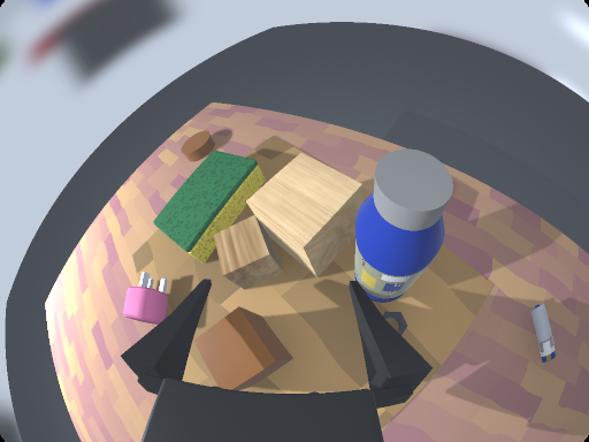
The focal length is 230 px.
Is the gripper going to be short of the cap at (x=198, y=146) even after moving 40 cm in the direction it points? Nope
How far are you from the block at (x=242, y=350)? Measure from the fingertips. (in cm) Roughly 5.0 cm.
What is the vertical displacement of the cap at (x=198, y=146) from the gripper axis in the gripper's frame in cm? Roughly 8.0 cm up.
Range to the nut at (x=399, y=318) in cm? Close to 13.3 cm.
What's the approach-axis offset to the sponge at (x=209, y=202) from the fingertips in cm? 7.4 cm.
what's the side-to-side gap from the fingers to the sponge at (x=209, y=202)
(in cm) For the sponge at (x=209, y=202): 6.9 cm left.
